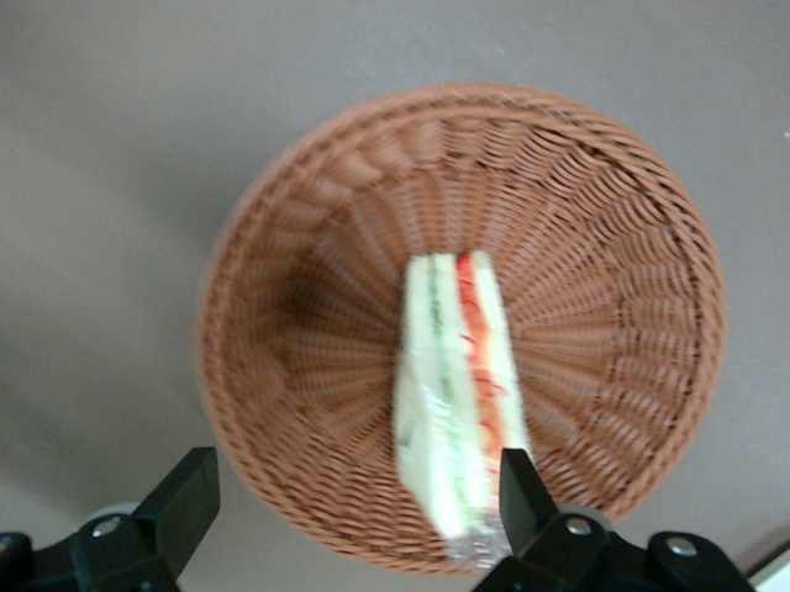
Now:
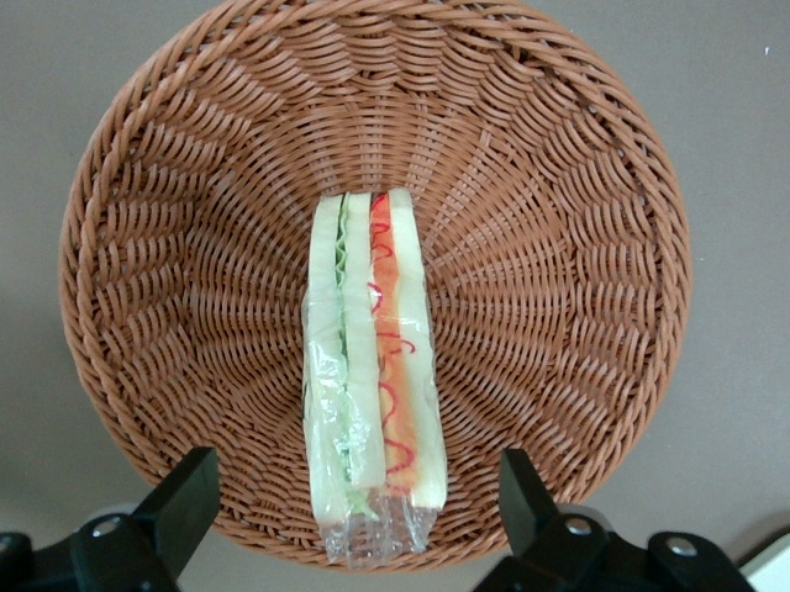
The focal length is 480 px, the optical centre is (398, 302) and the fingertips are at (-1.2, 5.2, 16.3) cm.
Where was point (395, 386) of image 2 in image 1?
[495, 425]
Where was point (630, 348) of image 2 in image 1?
[670, 386]
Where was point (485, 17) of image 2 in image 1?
[566, 123]
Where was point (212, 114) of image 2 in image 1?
[329, 189]
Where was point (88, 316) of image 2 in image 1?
[222, 359]
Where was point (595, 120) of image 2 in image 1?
[649, 201]
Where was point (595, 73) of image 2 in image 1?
[653, 167]
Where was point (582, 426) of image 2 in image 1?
[626, 450]
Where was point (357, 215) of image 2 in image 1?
[446, 274]
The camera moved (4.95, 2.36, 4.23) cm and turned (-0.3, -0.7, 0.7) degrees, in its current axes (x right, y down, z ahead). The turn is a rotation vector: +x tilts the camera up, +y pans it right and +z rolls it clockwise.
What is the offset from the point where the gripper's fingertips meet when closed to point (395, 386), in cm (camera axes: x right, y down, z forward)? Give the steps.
In image 1: (495, 425)
Lens distortion: small
Corrected for the turn = (495, 425) rotated by (0.3, 0.7, -0.7) degrees = (502, 421)
Disparity in x = 502 - 395 = 107 px
Pixels from centre = 502 - 398 = 104 px
Depth = (focal length * move right - pixels from centre * move ahead) / disparity = (480 * 4.95 - 104 * 4.23) / 107 = (2376 - 439.92) / 107 = 1936.08 / 107 = 18.1 cm
Right of the camera = (x - centre x) * depth / focal length = (395 - 398) * 18.1 / 480 = -0.1 cm
Down from the camera = (y - centre y) * depth / focal length = (386 - 302) * 18.1 / 480 = 3.2 cm
From the fingertips = (right, down, depth) - fingertips = (-0.1, 3.2, 18.1) - (-1.2, 5.2, 16.3) = (1.1, -2.0, 1.8) cm
Between the fingers? no
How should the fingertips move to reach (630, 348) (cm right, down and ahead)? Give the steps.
In image 1: (670, 386)
Lens distortion: small
Corrected for the turn = (670, 386) rotated by (0.3, 0.7, -0.7) degrees = (679, 381)
Disparity in x = 679 - 630 = 49 px
Pixels from centre = 679 - 398 = 281 px
Depth = (focal length * move right - pixels from centre * move ahead) / disparity = (480 * 4.95 - 281 * 4.23) / 49 = (2376 - 1188.63) / 49 = 1187.37 / 49 = 24.2 cm
Right of the camera = (x - centre x) * depth / focal length = (630 - 398) * 24.2 / 480 = 11.7 cm
Down from the camera = (y - centre y) * depth / focal length = (348 - 302) * 24.2 / 480 = 2.3 cm
From the fingertips = (right, down, depth) - fingertips = (11.7, 2.3, 24.2) - (-1.2, 5.2, 16.3) = (12.9, -2.9, 7.9) cm
Between the fingers? no
